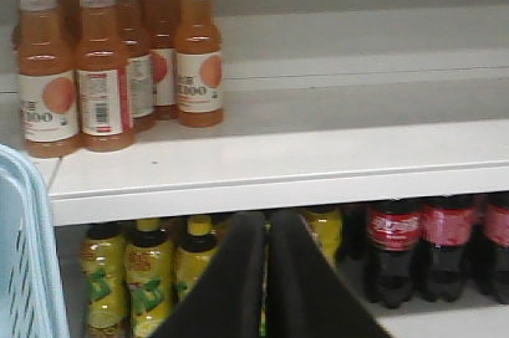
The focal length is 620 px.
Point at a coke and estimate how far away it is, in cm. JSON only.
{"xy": [395, 218], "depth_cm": 88.4}
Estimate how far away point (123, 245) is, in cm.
81.8
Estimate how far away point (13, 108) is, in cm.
91.5
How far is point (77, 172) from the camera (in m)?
0.712
